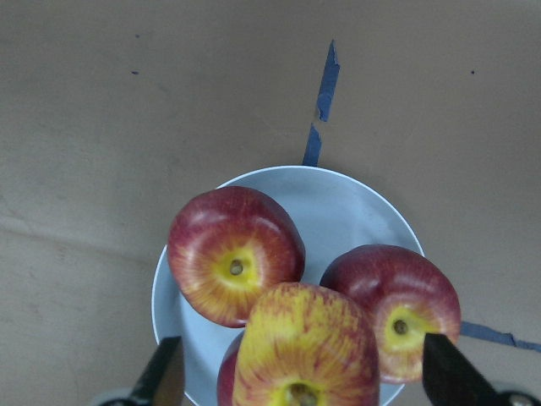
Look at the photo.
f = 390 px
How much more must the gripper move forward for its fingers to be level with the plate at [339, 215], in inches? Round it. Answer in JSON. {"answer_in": 4}
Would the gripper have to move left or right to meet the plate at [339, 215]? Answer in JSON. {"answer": "right"}
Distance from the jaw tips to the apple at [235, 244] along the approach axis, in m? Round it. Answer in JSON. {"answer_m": 0.04}
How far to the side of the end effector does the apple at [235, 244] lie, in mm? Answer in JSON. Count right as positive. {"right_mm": -31}
